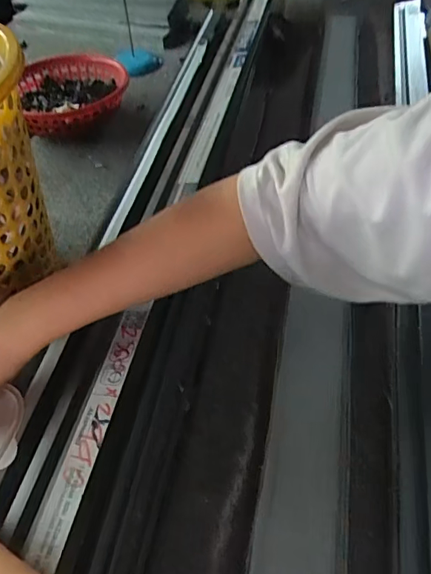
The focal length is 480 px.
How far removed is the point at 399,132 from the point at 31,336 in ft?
0.920

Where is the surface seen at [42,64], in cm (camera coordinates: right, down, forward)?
(-28.1, -36.1, 78.0)

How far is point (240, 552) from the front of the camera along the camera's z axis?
35.6 centimetres

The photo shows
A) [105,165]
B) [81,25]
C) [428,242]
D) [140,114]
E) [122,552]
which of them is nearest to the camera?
[428,242]

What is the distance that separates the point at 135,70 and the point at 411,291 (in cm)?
77.7

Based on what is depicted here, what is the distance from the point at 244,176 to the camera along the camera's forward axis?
0.361 meters

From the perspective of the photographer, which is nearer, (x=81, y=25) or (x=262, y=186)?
(x=262, y=186)

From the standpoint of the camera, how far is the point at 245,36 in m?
0.766

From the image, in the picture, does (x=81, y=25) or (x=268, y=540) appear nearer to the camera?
(x=268, y=540)

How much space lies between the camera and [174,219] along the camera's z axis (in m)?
0.345

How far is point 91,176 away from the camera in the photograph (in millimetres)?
663

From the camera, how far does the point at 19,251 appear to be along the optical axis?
1.355ft

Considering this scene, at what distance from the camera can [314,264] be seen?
36.7cm

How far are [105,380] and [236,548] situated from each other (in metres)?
0.161

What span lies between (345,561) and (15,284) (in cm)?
35.0

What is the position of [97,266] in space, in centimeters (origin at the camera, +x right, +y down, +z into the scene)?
(-8.9, -1.5, 35.9)

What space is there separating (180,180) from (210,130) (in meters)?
0.095

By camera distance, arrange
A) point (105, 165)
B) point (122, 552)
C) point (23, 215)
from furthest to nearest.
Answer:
point (105, 165) > point (23, 215) > point (122, 552)

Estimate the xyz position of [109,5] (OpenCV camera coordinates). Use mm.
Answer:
(-217, -573, 989)

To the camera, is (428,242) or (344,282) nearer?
(428,242)

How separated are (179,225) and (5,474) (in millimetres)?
225

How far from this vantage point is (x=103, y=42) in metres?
0.988

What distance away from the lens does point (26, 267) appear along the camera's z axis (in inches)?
17.04
